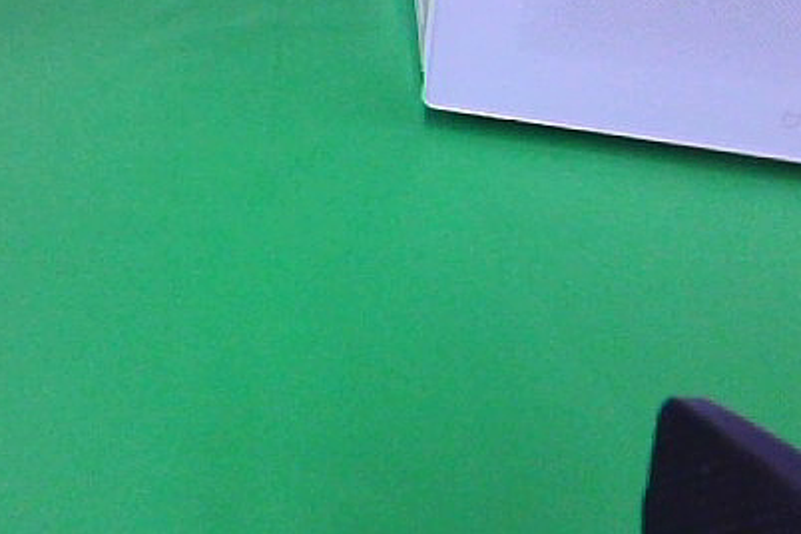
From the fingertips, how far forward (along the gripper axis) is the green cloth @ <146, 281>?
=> 33.2cm
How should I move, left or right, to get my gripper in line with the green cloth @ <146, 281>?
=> Left
